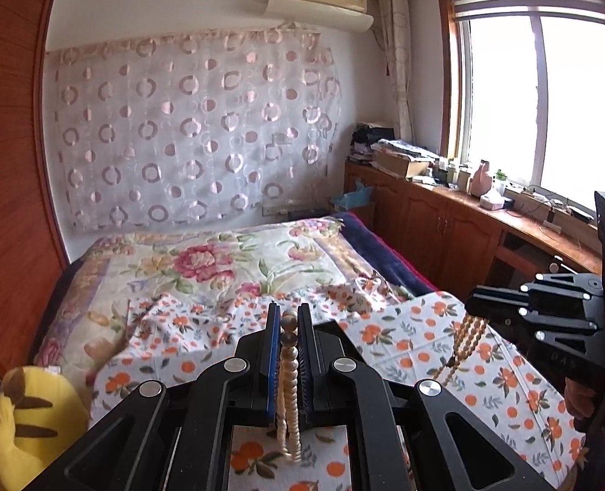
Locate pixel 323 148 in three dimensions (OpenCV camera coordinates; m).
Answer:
(0.176, -0.802, 2.166)

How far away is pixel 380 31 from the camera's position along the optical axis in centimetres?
181.4

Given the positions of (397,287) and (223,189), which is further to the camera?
(223,189)

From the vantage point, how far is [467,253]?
4.419 feet

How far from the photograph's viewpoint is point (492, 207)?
1.23m

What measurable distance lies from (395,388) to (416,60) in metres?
2.44

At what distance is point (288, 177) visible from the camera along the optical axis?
85.61 inches

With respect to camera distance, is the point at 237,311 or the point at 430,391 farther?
the point at 237,311

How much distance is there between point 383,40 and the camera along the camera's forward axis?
185.4 centimetres

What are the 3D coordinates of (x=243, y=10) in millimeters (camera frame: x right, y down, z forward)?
(-414, -1782, 1466)

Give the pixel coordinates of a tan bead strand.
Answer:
(466, 343)

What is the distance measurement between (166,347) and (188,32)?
6.614 feet

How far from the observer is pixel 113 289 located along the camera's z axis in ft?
2.78

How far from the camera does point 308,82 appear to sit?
74.31 inches

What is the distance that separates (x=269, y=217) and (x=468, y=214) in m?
1.53

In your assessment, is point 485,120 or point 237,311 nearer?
point 237,311

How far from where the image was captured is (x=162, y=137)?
1.67 m

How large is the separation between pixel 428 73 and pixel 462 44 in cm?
40.3
